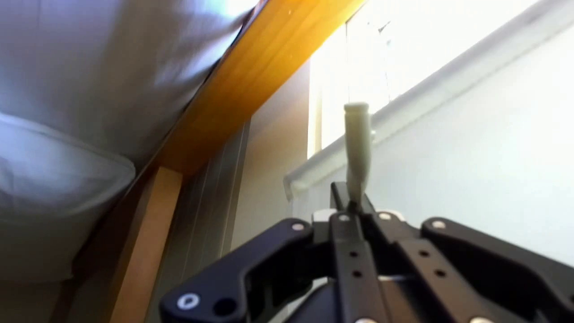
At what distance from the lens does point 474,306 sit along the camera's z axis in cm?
7.5

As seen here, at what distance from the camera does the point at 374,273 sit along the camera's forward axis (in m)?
0.089

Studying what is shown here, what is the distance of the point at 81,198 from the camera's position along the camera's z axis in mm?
623

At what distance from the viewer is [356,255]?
9.8cm

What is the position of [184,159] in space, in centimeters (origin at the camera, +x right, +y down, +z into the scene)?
(-15.1, -0.5, 47.9)

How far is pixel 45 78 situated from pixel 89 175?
199 millimetres

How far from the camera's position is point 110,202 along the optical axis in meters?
0.672

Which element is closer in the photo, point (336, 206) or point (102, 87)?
point (336, 206)

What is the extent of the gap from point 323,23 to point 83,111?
0.448 metres

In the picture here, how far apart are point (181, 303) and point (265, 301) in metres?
0.030

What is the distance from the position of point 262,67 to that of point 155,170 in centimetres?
28.4

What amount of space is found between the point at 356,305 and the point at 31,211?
0.724 m

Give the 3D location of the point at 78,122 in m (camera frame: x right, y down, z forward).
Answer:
(-0.356, -0.069, 0.558)

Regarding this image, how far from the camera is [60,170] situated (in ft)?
1.882

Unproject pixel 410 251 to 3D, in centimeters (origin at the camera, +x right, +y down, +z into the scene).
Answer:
(3.7, 2.7, 9.9)

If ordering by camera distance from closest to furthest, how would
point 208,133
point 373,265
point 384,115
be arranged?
1. point 373,265
2. point 384,115
3. point 208,133

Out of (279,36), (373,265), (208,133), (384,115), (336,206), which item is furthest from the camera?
(208,133)

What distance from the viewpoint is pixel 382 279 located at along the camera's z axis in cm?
9.6

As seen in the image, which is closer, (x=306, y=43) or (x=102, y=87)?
(x=306, y=43)

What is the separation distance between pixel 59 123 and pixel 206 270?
0.596 metres

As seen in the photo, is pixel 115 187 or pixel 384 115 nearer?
pixel 384 115

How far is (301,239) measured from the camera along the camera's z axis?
4.51 inches

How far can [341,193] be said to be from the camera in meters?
0.152
